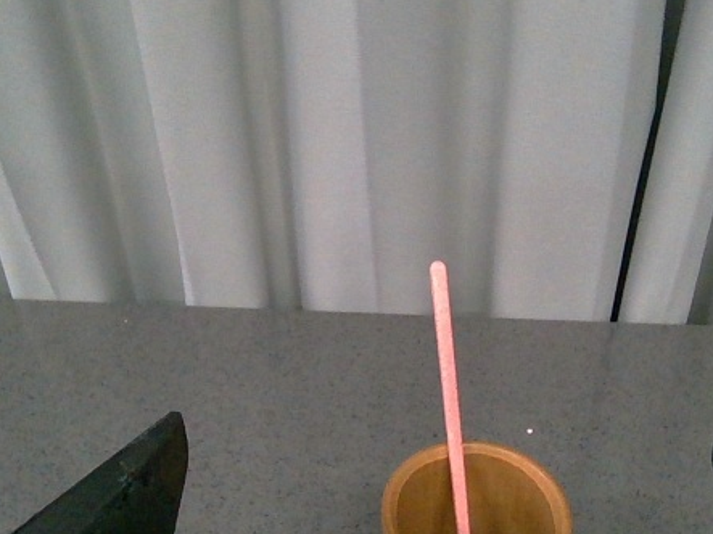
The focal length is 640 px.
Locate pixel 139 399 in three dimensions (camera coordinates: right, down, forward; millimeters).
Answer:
(-185, 114, 552)

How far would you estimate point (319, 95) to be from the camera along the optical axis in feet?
1.807

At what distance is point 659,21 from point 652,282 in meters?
0.243

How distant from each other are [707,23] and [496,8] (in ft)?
0.544

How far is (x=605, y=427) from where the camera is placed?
1.636 feet

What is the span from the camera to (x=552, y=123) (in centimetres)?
53.9

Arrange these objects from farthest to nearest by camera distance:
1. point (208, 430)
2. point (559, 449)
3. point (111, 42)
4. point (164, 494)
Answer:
point (111, 42) → point (208, 430) → point (559, 449) → point (164, 494)

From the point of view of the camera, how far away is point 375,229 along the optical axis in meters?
0.612

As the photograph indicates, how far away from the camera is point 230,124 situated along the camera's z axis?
580 millimetres

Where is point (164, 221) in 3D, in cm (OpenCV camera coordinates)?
(-19.1, -4.5, 65.0)

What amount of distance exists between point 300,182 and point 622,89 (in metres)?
0.291

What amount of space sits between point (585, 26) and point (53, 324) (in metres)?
0.571

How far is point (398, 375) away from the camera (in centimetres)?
56.8

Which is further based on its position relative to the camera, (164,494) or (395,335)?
(395,335)

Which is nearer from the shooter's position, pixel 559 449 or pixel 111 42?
pixel 559 449

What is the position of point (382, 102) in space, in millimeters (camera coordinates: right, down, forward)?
(22, -139, 546)

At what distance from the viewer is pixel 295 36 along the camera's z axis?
535mm

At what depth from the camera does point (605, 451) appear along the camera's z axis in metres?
0.476

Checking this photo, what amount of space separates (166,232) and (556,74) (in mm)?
400

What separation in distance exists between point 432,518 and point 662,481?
23.1 cm

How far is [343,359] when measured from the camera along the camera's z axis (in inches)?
23.35

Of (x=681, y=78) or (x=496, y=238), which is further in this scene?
(x=496, y=238)

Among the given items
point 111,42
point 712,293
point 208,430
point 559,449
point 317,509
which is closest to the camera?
point 317,509
